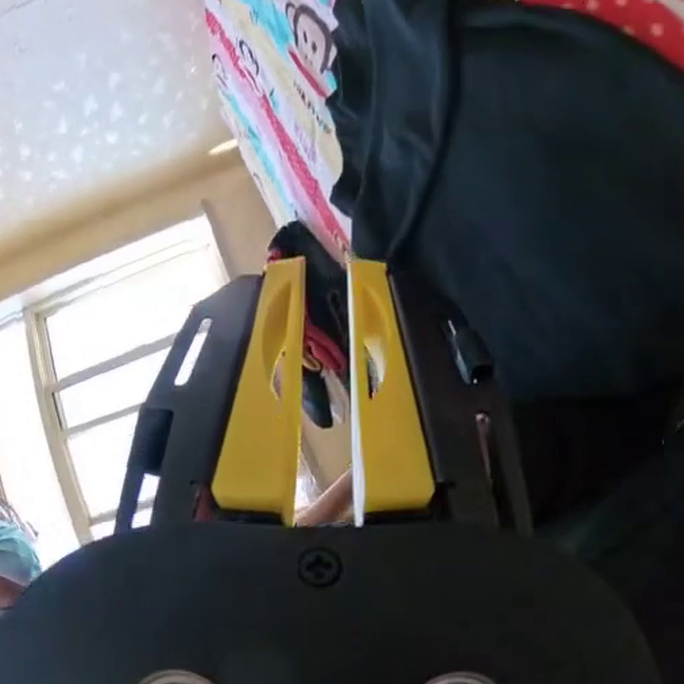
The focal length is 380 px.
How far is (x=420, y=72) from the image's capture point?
28.0 centimetres

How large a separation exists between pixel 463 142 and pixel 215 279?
6.034 ft

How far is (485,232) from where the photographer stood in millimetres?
332

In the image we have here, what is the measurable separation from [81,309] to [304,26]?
2.005m

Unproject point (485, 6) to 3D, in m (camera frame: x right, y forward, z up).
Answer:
(0.106, 0.182, 0.223)

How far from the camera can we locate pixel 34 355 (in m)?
1.730

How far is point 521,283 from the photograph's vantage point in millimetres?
316

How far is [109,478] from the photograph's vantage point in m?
1.683

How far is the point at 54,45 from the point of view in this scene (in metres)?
0.789

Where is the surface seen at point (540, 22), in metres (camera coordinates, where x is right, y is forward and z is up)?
(0.127, 0.157, 0.185)

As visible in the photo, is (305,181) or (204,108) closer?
(305,181)

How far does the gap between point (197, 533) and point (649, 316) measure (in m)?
0.273

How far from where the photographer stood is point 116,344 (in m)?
1.812

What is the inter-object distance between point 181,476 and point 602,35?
0.261m

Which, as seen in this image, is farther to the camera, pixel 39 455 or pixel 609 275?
pixel 39 455

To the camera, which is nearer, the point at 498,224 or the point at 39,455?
the point at 498,224

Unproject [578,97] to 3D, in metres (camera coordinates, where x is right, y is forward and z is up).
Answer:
(0.146, 0.169, 0.137)

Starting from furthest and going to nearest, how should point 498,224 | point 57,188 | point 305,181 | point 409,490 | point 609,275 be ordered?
point 57,188
point 305,181
point 498,224
point 609,275
point 409,490

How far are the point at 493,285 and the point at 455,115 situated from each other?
0.544 ft

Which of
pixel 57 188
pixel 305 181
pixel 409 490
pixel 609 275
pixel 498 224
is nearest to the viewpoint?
pixel 409 490

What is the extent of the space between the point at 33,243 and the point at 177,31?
1.443 m

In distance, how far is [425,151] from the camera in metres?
0.341

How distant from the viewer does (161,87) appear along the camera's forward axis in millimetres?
1214
